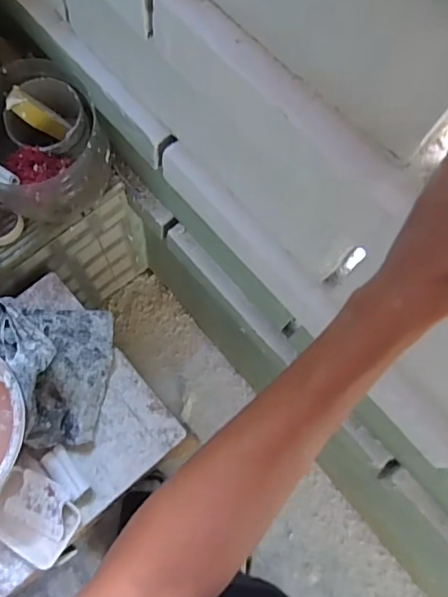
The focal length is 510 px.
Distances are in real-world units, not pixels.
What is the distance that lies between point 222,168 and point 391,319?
0.490 metres

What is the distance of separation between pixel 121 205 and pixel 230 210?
41.1cm

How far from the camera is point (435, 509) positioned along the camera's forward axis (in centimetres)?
92.3

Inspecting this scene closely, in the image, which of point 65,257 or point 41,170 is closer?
point 41,170

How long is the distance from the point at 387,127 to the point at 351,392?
25.7 centimetres

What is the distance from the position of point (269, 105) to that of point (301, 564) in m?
1.235

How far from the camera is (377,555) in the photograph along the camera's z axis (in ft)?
4.556

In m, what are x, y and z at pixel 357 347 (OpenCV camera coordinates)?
(0.074, 0.027, 0.300)

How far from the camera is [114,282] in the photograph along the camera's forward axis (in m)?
1.429

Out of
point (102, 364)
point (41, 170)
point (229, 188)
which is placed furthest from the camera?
point (102, 364)

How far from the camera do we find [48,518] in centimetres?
90.2

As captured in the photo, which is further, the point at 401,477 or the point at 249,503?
the point at 401,477

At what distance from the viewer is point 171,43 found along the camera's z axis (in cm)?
54.7

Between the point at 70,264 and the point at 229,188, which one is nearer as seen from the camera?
the point at 229,188

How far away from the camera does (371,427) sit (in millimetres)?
965

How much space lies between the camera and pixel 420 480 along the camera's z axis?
3.077 feet

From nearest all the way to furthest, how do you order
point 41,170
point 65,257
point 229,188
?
point 229,188 → point 41,170 → point 65,257

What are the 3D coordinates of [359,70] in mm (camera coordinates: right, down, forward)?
(116, -198, 455)

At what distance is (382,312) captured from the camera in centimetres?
30.1

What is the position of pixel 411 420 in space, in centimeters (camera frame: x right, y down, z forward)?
(24.7, 16.2, 71.6)

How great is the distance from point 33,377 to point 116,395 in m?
0.219

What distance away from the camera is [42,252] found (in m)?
1.031

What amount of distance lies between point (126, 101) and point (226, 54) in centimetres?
35.2
